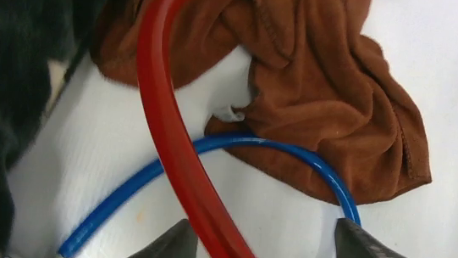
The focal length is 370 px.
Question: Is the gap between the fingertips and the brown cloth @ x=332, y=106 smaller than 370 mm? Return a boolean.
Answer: True

